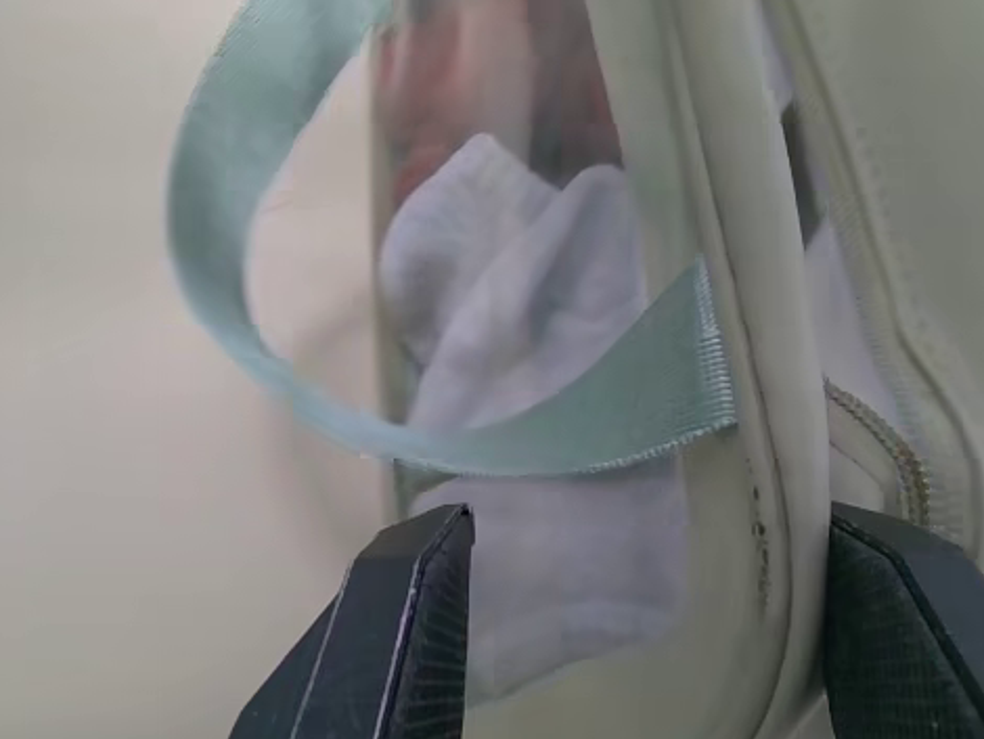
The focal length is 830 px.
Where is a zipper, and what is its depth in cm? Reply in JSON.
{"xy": [918, 490], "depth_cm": 9.9}
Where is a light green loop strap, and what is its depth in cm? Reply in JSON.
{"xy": [660, 388], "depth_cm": 9.6}
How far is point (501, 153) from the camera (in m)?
0.204
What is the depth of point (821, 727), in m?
0.092
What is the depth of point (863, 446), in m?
0.104
